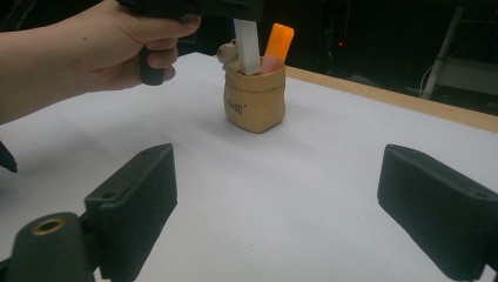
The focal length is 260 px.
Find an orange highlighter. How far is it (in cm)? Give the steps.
Location: (282, 32)
Edges: (270, 72), (284, 26)
Apparent span = sqrt((284 - 270)**2 + (72 - 26)**2) = 48 px
Physical span ~ 5.3 cm
Depth = focal length * physical span / apparent span = 260 * 5.3 / 48 = 28.7 cm
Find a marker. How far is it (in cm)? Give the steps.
Location: (246, 27)
Edges: (237, 47), (258, 45)
Apparent span = sqrt((258 - 237)**2 + (47 - 45)**2) = 21 px
Physical span ~ 2.4 cm
Depth = focal length * physical span / apparent span = 260 * 2.4 / 21 = 29.7 cm
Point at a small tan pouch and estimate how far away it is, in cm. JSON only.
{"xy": [253, 96], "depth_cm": 30.1}
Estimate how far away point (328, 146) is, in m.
0.30
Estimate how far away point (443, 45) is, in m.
1.33
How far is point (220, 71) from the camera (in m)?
0.53
